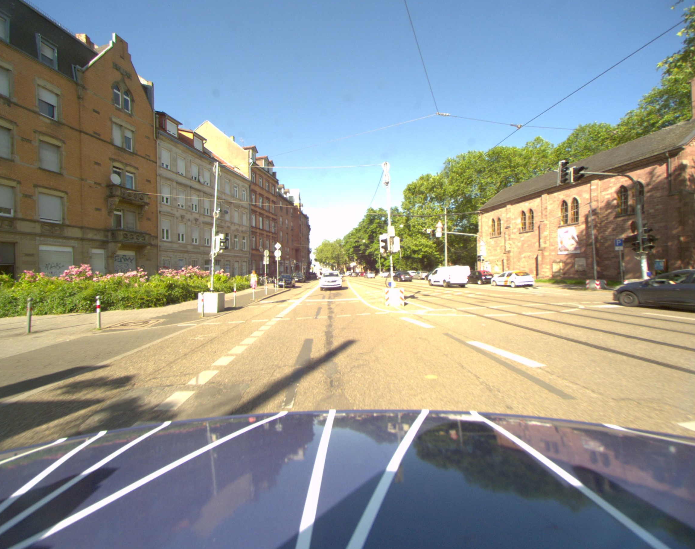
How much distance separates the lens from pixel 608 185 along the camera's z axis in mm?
24360

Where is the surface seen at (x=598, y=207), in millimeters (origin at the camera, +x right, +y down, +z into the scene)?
(21591, -5755, 25037)

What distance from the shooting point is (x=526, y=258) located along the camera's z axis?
106 feet

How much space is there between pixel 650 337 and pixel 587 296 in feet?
47.2

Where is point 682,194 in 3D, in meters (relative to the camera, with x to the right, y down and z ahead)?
(22.77, -5.43, 20.04)

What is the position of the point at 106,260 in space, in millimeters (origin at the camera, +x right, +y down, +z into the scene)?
(-18484, -1085, 19966)

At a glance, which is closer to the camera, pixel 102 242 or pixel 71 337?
pixel 71 337

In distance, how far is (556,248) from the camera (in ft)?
94.8

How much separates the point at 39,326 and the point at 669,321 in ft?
66.7

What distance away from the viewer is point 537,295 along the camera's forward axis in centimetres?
2046

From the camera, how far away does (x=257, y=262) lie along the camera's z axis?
40973 millimetres

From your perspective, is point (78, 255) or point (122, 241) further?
point (122, 241)

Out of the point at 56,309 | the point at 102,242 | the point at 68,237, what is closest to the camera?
the point at 56,309

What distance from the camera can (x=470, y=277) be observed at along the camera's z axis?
2341cm

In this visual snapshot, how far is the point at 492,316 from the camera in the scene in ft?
35.7

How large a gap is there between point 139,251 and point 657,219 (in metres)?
40.4

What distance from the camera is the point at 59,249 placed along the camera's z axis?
17316 millimetres

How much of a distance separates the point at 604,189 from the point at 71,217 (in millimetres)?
41616

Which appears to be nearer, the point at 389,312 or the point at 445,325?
the point at 445,325

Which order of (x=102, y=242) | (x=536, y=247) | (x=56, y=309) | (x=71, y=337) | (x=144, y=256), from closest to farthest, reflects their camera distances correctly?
1. (x=71, y=337)
2. (x=56, y=309)
3. (x=102, y=242)
4. (x=144, y=256)
5. (x=536, y=247)

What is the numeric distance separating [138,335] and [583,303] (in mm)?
20155

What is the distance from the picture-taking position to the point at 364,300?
17005mm

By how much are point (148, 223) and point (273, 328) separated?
74.3ft
